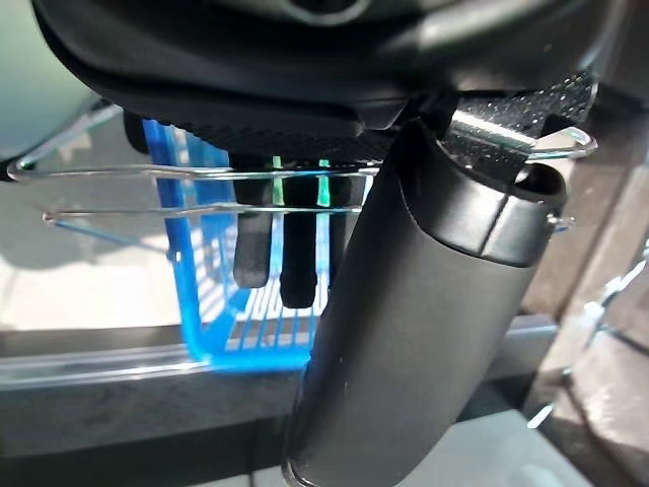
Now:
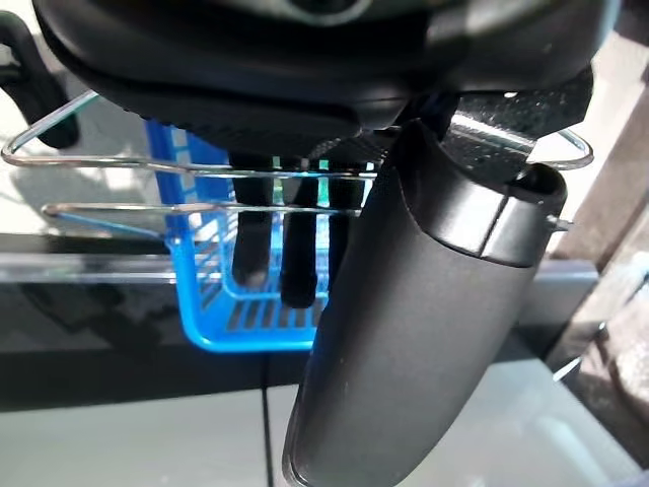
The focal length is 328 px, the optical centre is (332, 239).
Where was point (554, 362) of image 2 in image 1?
[529, 409]
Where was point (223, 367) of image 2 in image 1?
[215, 450]
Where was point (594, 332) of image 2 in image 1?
[561, 377]
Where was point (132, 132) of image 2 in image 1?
[130, 226]
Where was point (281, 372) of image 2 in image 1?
[272, 449]
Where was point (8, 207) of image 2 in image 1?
out of view
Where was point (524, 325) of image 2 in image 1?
[499, 378]
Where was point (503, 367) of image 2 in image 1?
[483, 421]
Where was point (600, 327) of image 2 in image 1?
[565, 373]
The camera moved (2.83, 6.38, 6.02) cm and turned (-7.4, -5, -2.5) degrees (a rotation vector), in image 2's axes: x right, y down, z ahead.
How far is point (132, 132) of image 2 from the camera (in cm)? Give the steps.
In image 1: (130, 226)
Lens distortion: small
Corrected for the turn = (130, 226) rotated by (7.4, 5, 2.5) degrees = (167, 177)
Shift in y = 177 - 132 = 45 px
Pixels from centre = 177 - 239 = -62 px
Depth = (focal length × move down - pixels from centre × move ahead) / shift = (328 × 6.38 - (-62) × 6.02) / 45 = (2092.64 - (-373.24)) / 45 = 2465.88 / 45 = 54.8 cm
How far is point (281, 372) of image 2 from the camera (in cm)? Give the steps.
In image 1: (272, 449)
Lens distortion: small
Corrected for the turn = (272, 449) rotated by (7.4, 5, 2.5) degrees = (297, 389)
Shift in y = 389 - 372 = 17 px
Pixels from centre = 389 - 239 = 150 px
Depth = (focal length × move down - pixels from centre × move ahead) / shift = (328 × 6.38 - 150 × 6.02) / 17 = (2092.64 - 903) / 17 = 1189.64 / 17 = 70.0 cm
